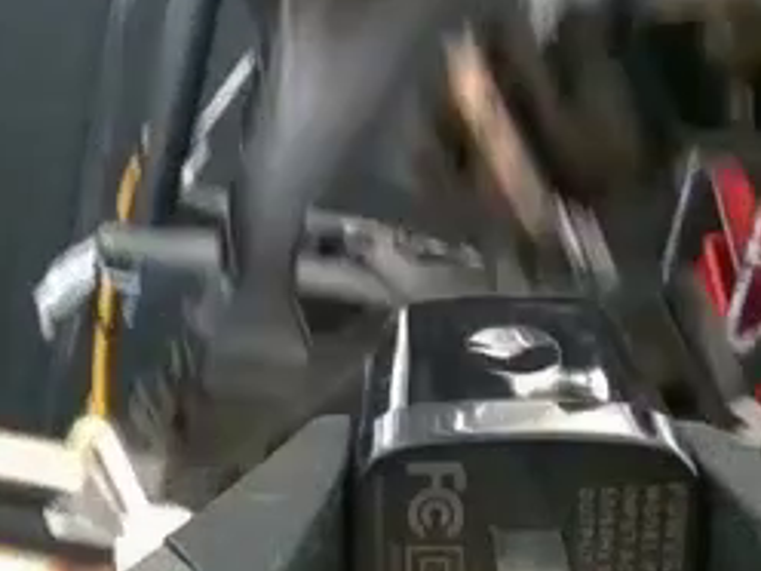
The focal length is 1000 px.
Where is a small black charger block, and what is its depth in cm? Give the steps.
Pixel: (523, 514)
Endpoints: (354, 544), (698, 544)
Apparent span = 698 − 354 = 344 px
Physical span ≈ 3.1 cm
Depth = focal length × physical span ÷ apparent span = 1000 × 3.1 ÷ 344 = 9.0 cm
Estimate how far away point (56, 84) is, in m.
2.37
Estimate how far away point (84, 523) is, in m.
0.60
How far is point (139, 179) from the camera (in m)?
1.01
